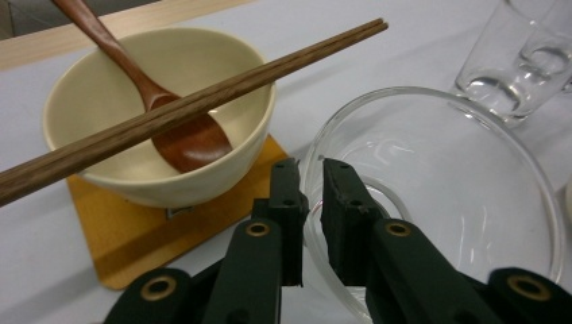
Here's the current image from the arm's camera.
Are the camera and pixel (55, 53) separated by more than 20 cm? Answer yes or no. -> Yes.
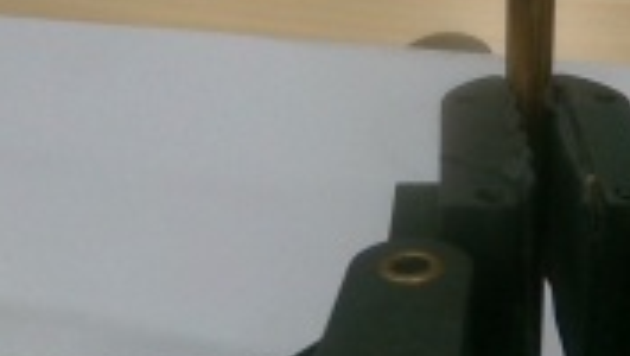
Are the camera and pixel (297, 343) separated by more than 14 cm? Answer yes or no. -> Yes.
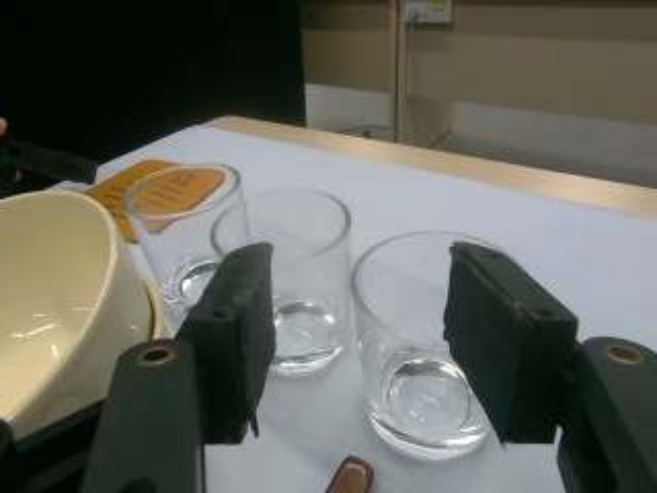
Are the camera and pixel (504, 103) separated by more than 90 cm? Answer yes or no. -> Yes.
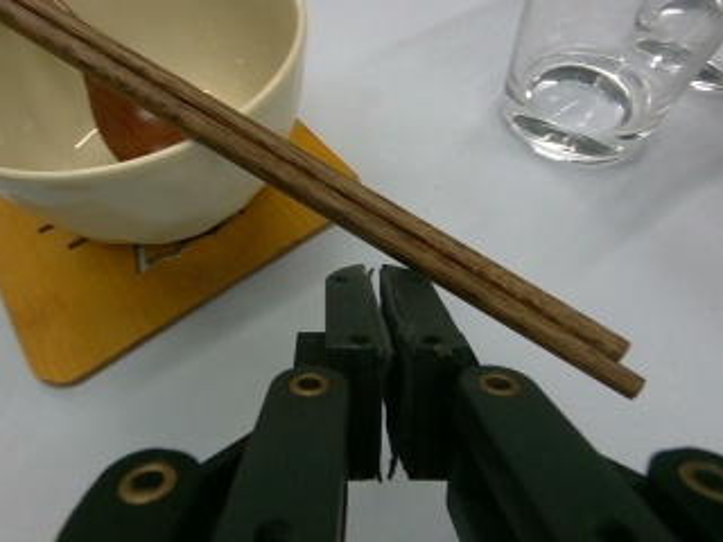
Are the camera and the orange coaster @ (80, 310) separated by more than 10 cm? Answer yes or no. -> Yes.
